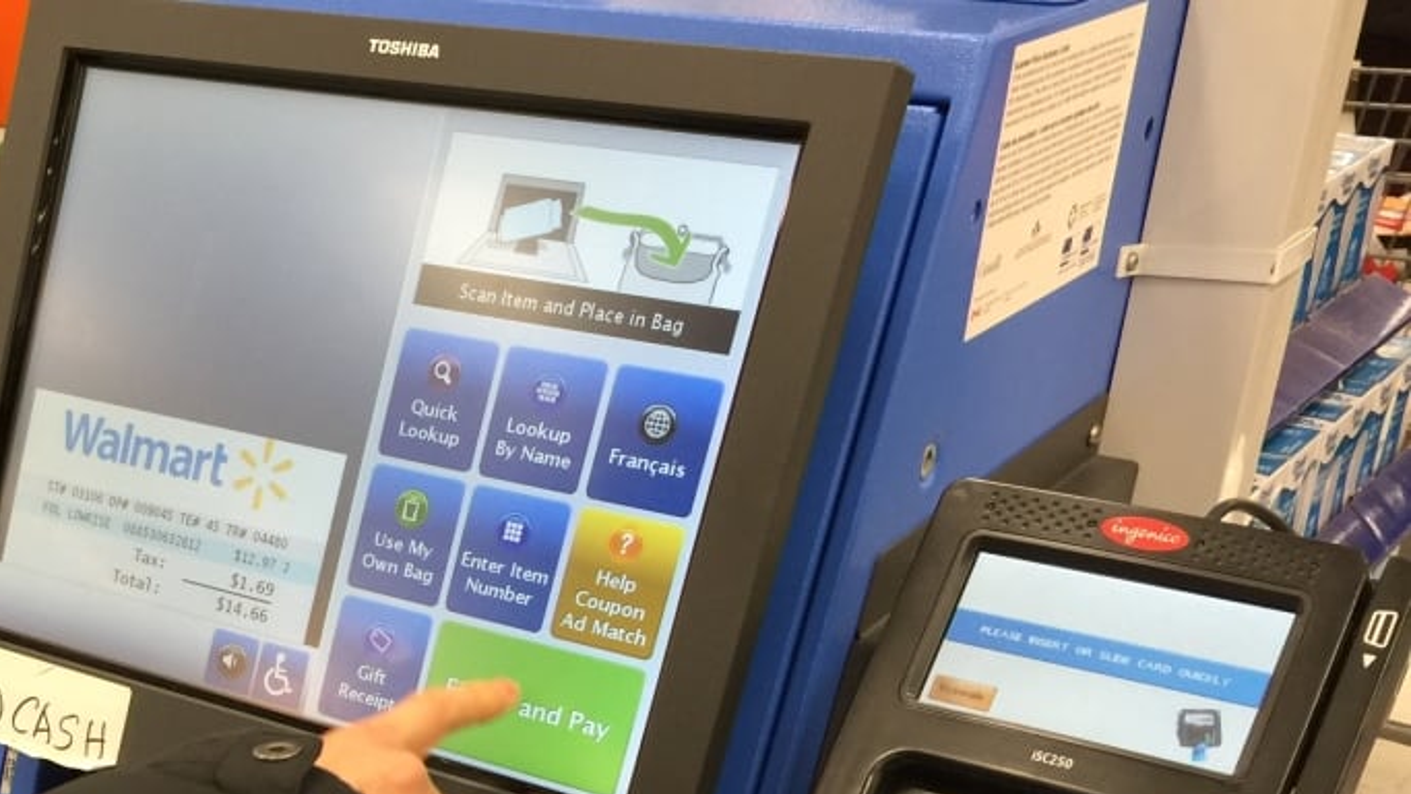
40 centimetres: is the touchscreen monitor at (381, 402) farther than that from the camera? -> Yes.
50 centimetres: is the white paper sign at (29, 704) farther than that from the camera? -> Yes.
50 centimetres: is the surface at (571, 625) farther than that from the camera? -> Yes.
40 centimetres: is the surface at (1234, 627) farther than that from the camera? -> Yes.
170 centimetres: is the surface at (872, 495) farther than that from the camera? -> No.
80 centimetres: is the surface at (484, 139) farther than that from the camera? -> Yes.
